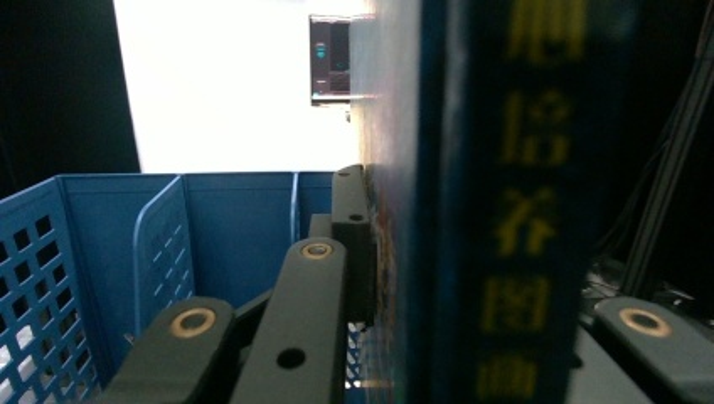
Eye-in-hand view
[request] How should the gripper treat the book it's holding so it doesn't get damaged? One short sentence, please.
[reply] Hold it firmly but gently by its covers and keep it upright.
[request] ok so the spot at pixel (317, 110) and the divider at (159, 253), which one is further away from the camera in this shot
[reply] The spot at pixel (317, 110) is further.
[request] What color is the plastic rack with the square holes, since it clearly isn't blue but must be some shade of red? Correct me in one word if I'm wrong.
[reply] Blue
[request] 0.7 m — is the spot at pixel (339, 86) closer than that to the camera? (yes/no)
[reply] no
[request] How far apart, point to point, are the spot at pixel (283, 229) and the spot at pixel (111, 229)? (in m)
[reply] It comes to 0.13 m.
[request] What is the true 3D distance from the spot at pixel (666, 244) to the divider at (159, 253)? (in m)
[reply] I get 1.62 m.
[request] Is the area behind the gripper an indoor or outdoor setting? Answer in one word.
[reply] Indoor
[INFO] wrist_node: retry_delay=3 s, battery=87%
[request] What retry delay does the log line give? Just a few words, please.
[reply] 3 s
